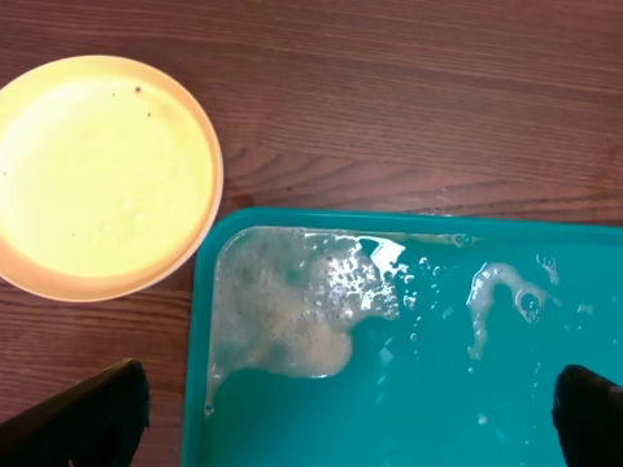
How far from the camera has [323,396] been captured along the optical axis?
0.336 m

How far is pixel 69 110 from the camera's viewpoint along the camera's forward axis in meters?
0.349

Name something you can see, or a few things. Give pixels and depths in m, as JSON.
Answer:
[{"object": "plates", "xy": [88, 175], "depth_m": 0.348}]

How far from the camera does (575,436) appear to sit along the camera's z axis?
82 millimetres

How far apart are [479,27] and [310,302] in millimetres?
293

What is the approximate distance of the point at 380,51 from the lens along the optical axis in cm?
37.1

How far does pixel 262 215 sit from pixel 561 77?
30.3 cm

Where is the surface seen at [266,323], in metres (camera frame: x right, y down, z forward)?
(-0.035, 0.072, 0.341)

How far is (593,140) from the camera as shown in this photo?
365mm

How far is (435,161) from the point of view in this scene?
14.24 inches

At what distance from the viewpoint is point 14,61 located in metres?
0.367

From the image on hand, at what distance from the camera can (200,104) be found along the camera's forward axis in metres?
0.365

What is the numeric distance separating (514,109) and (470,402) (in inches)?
10.29

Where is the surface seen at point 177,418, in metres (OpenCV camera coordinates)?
(-0.103, 0.144, 0.337)

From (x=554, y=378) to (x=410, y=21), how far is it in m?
0.340
